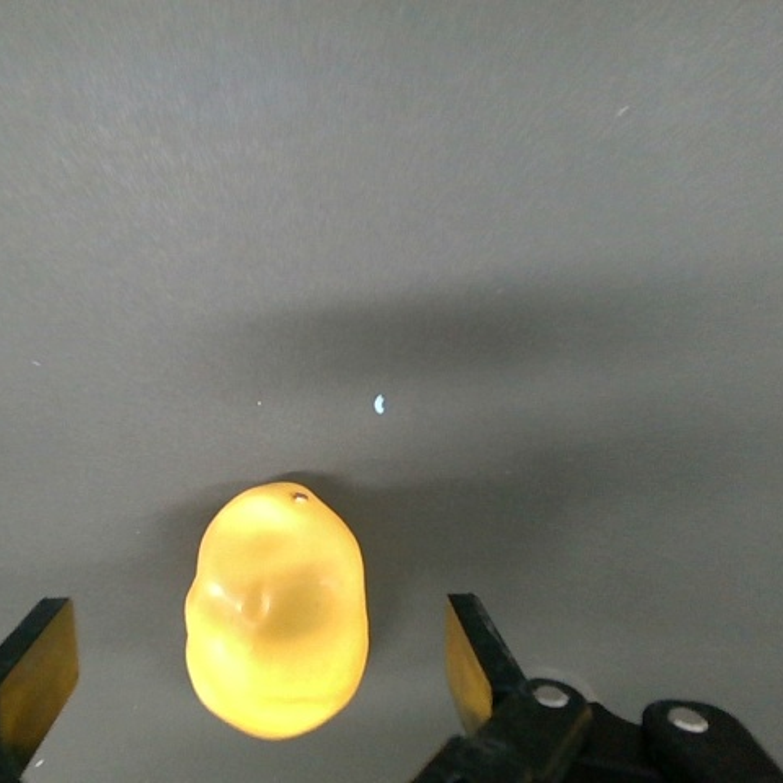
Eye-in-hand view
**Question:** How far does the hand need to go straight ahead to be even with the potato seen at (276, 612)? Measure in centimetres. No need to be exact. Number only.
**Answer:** 3

